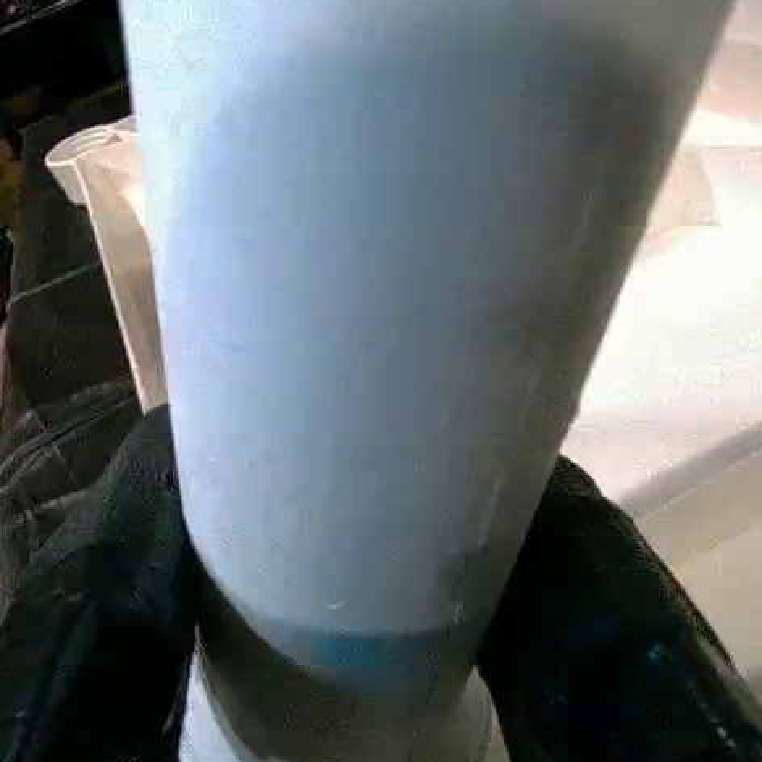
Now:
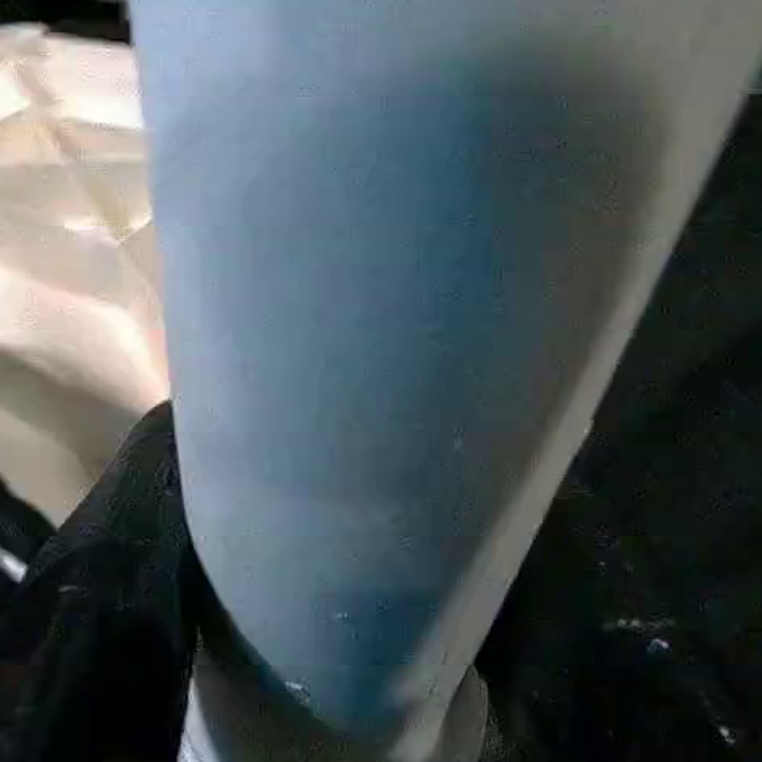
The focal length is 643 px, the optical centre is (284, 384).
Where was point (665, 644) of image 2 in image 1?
on the gripper
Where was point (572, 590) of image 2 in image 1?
on the gripper
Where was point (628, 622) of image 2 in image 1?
on the gripper
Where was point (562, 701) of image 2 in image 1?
on the gripper
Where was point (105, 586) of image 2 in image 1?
on the gripper
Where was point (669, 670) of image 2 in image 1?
on the gripper
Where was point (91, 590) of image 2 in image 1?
on the gripper
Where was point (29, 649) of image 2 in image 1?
on the gripper
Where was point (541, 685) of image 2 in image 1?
on the gripper
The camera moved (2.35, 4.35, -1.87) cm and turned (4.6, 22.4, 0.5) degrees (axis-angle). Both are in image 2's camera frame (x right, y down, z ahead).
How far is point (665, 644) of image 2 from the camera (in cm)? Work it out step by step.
Match in image 1: it moves with the camera, so can't triangulate
Depth by eye ~ 5.6 cm
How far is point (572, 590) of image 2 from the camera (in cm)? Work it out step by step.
Match in image 1: it moves with the camera, so can't triangulate
Depth by eye ~ 6.3 cm
